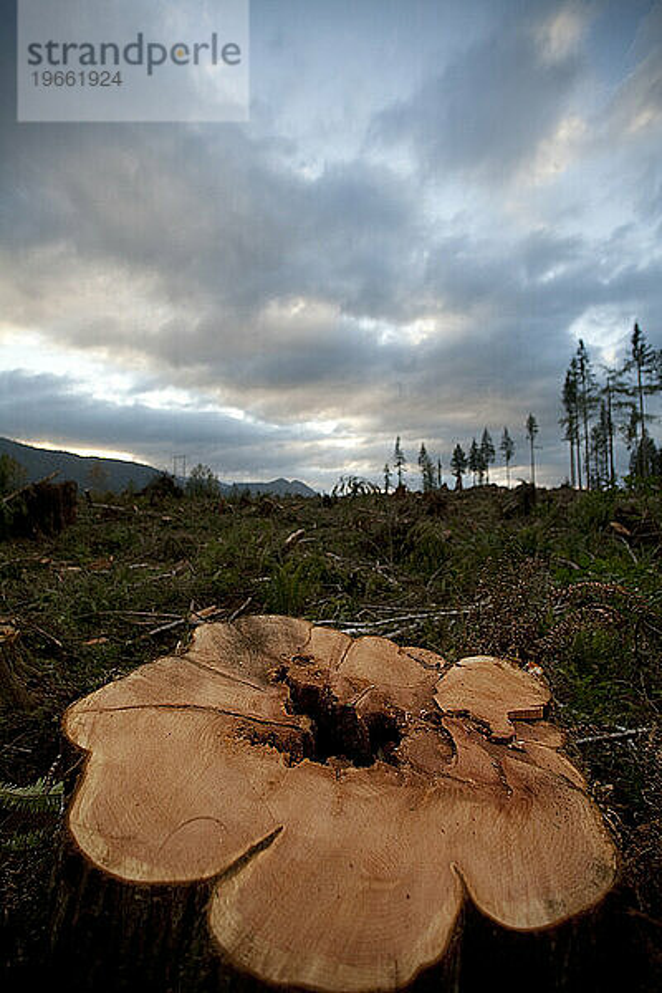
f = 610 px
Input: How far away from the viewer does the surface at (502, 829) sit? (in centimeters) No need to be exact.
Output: 97 cm.
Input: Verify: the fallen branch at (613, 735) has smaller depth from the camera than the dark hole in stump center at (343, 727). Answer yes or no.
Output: No.
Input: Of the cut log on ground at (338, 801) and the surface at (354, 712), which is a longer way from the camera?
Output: The surface at (354, 712).
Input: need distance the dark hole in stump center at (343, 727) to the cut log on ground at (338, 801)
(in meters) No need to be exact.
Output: 0.28 m.
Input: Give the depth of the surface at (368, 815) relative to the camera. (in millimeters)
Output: 983 mm.
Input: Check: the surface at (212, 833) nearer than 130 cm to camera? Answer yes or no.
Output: Yes.
